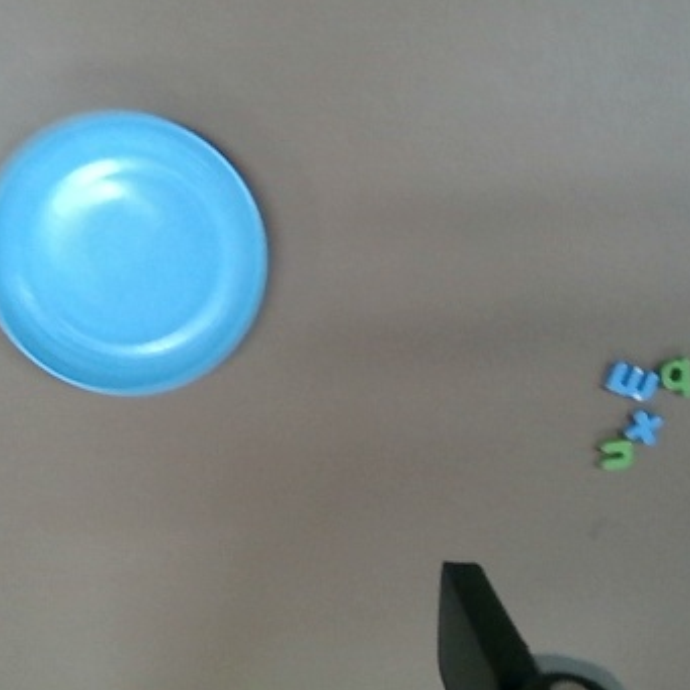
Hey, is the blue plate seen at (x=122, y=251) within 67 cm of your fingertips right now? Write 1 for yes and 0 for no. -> 1
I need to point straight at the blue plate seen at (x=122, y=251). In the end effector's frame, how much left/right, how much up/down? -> left: 8.9 cm / up: 6.9 cm
